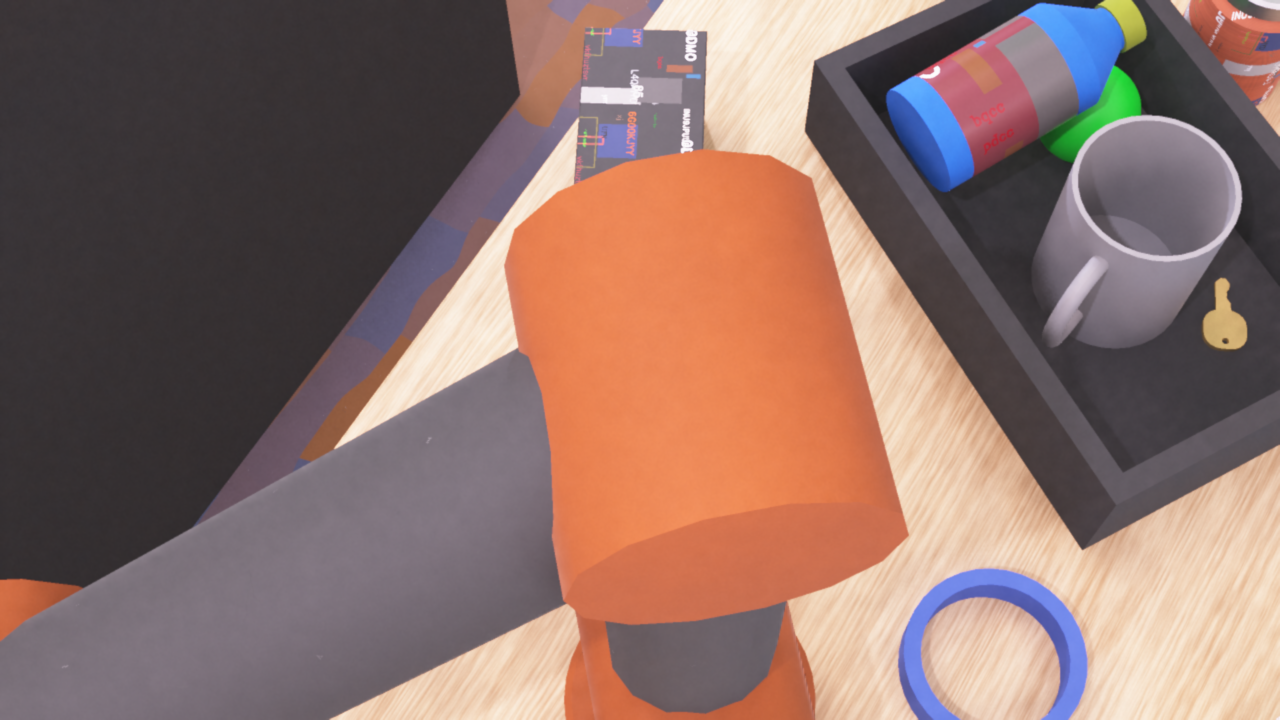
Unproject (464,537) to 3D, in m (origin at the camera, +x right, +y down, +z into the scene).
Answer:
(-0.049, 0.050, 0.462)

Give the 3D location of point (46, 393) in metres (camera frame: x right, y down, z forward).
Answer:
(-0.436, 0.025, 1.214)

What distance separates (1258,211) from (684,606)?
59.0 centimetres

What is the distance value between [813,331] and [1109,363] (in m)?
0.540

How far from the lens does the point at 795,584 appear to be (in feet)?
1.575

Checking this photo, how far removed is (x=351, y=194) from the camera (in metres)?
1.500

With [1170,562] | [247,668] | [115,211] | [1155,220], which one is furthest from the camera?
[115,211]

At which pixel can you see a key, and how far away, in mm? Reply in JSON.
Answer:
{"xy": [1223, 322], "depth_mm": 939}

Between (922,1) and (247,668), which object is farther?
(922,1)

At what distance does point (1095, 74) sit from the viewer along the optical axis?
89.0 centimetres

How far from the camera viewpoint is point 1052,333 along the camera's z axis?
0.875 meters

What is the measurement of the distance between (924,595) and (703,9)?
39.7cm

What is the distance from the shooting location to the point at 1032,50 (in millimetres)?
885

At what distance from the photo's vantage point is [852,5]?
1040mm

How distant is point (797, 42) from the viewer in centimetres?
102.9

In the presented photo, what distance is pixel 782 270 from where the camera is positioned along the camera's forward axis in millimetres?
445

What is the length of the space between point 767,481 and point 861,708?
1.570 feet

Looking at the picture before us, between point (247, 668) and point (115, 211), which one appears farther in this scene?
point (115, 211)
